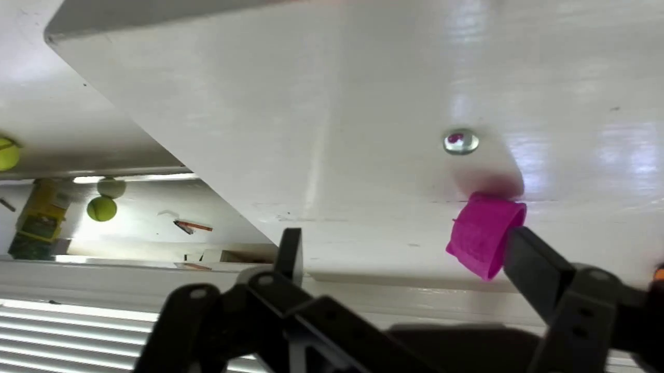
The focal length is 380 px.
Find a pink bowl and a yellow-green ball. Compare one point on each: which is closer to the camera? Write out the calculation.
Pink bowl: at (478, 235), depth ≈ 24.9 cm
Yellow-green ball: at (101, 209), depth ≈ 87.7 cm
Depths: 24.9 < 87.7
Closer: pink bowl
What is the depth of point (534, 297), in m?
0.137
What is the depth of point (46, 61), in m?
0.514
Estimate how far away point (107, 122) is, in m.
0.624
